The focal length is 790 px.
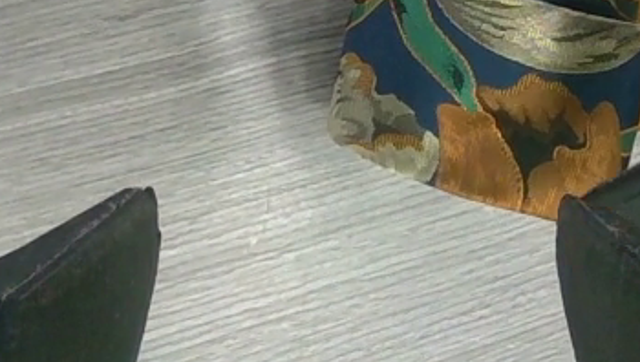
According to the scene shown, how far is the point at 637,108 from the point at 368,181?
0.312ft

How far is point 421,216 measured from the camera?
0.274m

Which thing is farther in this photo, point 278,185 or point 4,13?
point 278,185

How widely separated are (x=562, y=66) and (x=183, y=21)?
0.115m

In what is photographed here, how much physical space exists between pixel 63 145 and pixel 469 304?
0.489 ft

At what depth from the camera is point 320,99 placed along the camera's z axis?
0.839ft

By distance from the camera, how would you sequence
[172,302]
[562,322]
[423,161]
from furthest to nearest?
1. [562,322]
2. [172,302]
3. [423,161]

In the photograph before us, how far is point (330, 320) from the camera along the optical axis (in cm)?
27.8

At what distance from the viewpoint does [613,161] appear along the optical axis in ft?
0.668

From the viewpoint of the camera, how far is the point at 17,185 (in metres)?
0.245

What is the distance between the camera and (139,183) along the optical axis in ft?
0.826

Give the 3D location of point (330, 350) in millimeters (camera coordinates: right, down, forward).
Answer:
(4, 58, 281)

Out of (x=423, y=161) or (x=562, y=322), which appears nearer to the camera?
(x=423, y=161)

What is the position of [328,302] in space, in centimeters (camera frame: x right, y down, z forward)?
(0.3, 4.1, 27.6)

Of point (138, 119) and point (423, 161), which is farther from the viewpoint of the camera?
point (138, 119)

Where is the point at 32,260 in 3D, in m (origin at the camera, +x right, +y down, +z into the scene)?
(-0.038, 0.010, 0.107)

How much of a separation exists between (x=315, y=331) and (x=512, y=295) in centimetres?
7.4

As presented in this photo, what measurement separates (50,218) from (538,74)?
15.3cm

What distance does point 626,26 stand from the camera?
19.0cm

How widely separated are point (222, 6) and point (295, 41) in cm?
2.5

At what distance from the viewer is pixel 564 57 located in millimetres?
190

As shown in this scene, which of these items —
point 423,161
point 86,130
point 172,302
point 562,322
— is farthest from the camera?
point 562,322

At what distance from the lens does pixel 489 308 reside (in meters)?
0.289
